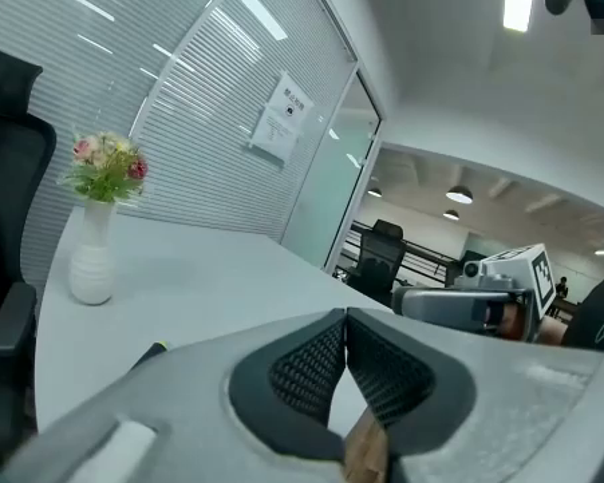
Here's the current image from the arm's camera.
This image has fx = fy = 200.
Is pixel (324, 80) in excess of 0.7 metres from the lens?
yes
More than 3 metres between the camera and pixel (375, 143)?
no
From where this photo was taken, how far away is pixel (398, 171)?
~4.11 metres
